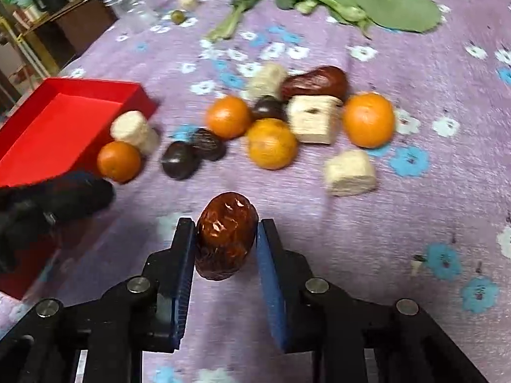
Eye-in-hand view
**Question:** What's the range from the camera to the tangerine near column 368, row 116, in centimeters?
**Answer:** 16.6 cm

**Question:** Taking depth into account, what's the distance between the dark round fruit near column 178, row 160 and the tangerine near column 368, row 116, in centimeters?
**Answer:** 13.0 cm

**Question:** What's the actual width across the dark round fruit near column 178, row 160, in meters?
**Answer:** 0.026 m

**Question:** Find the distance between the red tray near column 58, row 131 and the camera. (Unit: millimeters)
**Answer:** 341 mm

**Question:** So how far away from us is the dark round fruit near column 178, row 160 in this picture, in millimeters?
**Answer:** 212 mm

